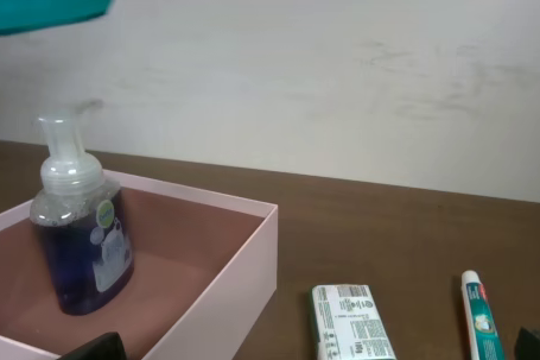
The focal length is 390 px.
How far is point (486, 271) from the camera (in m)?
0.431
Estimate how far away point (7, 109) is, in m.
0.668
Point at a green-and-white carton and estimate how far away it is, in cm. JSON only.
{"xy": [355, 351], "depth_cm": 28.2}
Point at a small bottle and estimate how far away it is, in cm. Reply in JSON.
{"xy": [75, 209], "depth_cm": 29.5}
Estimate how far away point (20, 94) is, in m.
0.651
